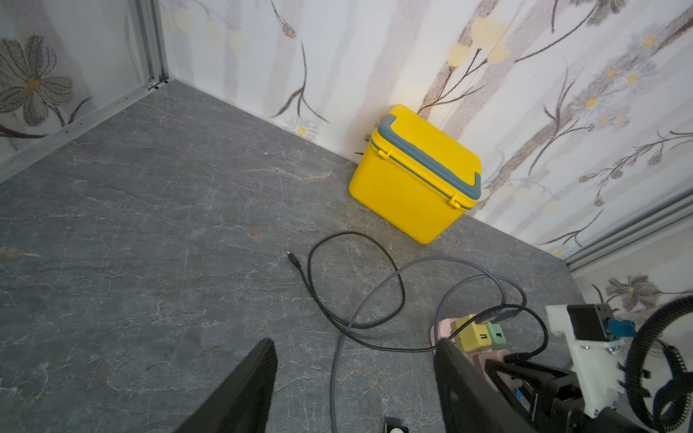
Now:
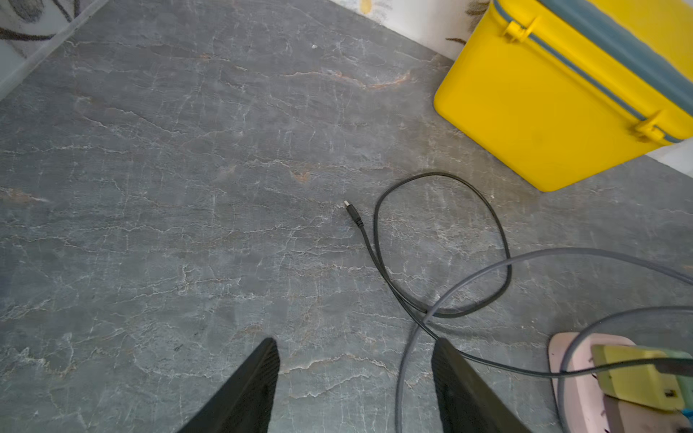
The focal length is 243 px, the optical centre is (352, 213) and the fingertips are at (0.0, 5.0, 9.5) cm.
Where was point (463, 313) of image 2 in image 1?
[374, 325]
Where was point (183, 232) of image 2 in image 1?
[159, 276]
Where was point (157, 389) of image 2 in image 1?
[127, 404]
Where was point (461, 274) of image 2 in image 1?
[373, 299]
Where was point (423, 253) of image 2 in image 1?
[346, 286]
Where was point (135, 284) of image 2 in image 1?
[113, 319]
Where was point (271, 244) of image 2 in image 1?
[232, 283]
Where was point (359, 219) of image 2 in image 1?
[298, 264]
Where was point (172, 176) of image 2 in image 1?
[153, 236]
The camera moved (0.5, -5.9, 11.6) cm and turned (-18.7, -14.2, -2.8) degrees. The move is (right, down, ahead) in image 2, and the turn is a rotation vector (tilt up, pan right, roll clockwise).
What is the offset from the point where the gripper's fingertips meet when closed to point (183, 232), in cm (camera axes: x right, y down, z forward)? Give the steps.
Match in image 1: (159, 276)
Lens distortion: small
Without the rotation = (159, 276) rotated by (18.7, 14.2, 2.8) degrees = (245, 185)
Shift in x = 245 - 183 = 62 px
Pixels from centre = 245 - 352 = -107 px
Depth = (focal length * move right - pixels from centre * move ahead) / shift = (243 * 0.5 - (-107) * 11.6) / 62 = (121.5 - (-1241.2)) / 62 = 1362.7 / 62 = 22.0 cm
Right of the camera = (x - centre x) * depth / focal length = (183 - 352) * 22.0 / 243 = -15.3 cm
Down from the camera = (y - centre y) * depth / focal length = (232 - 213) * 22.0 / 243 = 1.7 cm
From the fingertips = (right, down, depth) - fingertips = (-15.3, 1.7, 22.0) - (0.0, 5.0, 9.5) = (-15.3, -3.3, 12.5) cm
Is that point where the fingertips would close? no
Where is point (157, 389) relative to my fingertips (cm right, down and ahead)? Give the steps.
Match in image 1: (127, 404)
Lens distortion: small
Without the rotation = (127, 404) rotated by (18.7, 14.2, 2.8) degrees = (237, 275)
Shift in y = 275 - 389 = -114 px
Pixels from centre = 275 - 213 = 62 px
Depth = (focal length * move down - pixels from centre * move ahead) / shift = (243 * (-5.9) - 62 * 11.6) / (-114) = (-1433.7 - 719.2) / (-114) = -2152.9 / (-114) = 18.9 cm
Right of the camera ~ -15.2 cm
Down from the camera ~ 12.9 cm
From the fingertips = (right, down, depth) - fingertips = (-15.2, 12.9, 18.9) - (0.0, 5.0, 9.5) = (-15.2, 7.9, 9.4) cm
Is that point where the fingertips would close? no
